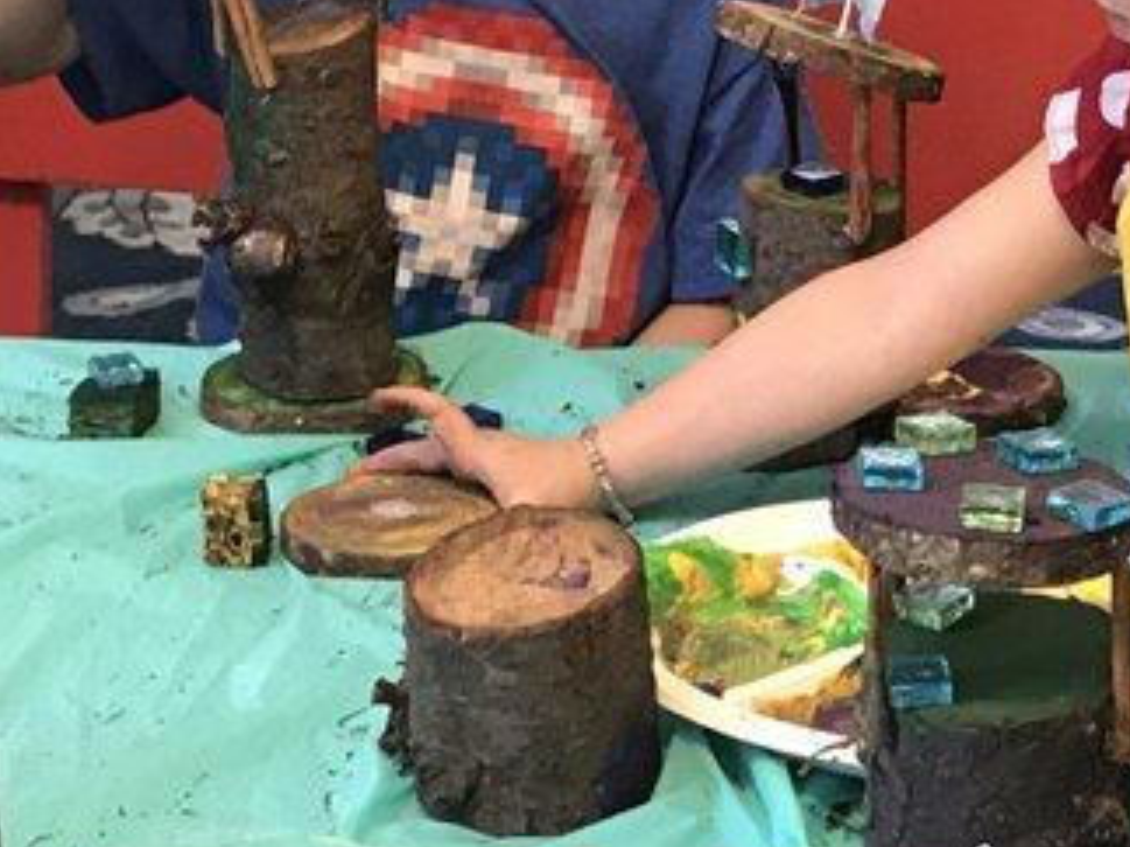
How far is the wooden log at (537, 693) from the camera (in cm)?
93.8
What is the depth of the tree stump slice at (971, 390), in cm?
127.1
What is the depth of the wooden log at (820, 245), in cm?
123.7
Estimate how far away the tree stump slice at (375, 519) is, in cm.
114.0
